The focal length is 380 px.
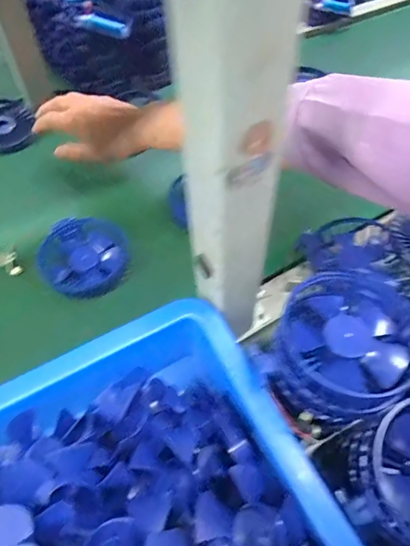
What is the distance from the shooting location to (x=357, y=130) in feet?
0.86

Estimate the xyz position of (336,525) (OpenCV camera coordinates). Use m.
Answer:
(0.080, 0.154, 0.240)

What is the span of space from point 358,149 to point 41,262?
315 mm

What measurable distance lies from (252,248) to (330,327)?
0.07 metres

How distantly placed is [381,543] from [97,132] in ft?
1.41

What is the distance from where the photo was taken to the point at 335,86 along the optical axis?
28.7 cm

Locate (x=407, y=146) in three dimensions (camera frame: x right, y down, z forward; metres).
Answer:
(0.130, -0.082, 0.240)

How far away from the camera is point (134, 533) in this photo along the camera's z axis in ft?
0.75

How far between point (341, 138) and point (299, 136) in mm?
38

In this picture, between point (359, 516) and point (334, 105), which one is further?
point (334, 105)

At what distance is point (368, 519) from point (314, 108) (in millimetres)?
278

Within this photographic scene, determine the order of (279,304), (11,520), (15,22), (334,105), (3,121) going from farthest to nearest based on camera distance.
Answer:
1. (3,121)
2. (15,22)
3. (279,304)
4. (334,105)
5. (11,520)

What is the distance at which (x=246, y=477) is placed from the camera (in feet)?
0.85

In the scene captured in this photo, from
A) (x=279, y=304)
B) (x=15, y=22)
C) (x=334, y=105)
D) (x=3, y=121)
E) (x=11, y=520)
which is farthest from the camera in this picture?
(x=3, y=121)

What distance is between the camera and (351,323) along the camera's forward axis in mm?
261

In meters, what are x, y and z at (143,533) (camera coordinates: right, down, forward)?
(-0.035, 0.151, 0.230)

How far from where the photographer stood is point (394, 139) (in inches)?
9.63

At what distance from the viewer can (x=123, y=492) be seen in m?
0.25

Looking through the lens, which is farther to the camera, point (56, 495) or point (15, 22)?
point (15, 22)

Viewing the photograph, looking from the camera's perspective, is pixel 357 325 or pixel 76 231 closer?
pixel 357 325

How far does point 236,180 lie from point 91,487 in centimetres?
21.4

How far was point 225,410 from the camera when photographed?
0.974 ft

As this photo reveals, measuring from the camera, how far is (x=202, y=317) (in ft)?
1.00
